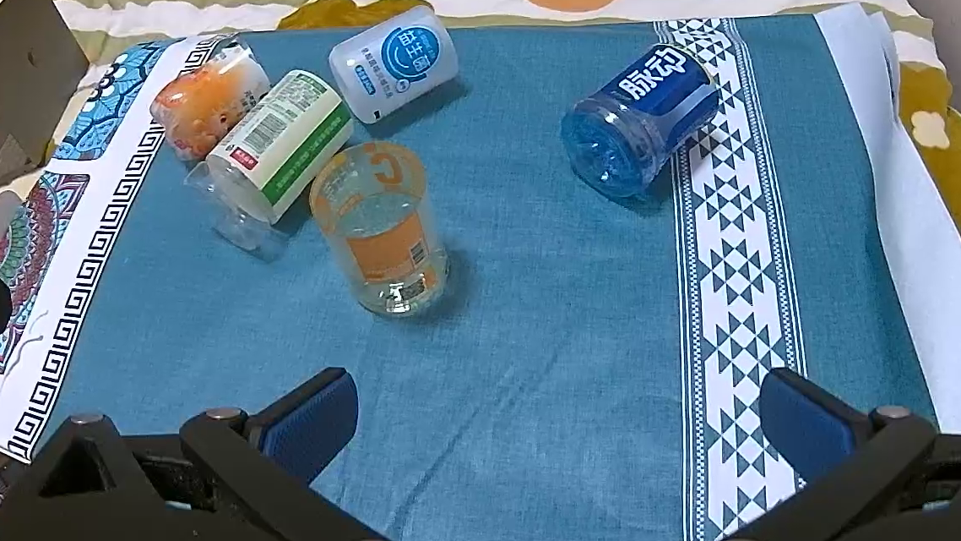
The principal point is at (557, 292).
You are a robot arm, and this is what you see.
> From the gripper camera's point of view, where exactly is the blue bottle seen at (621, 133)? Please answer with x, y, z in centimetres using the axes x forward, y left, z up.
[34.3, -3.7, 5.3]
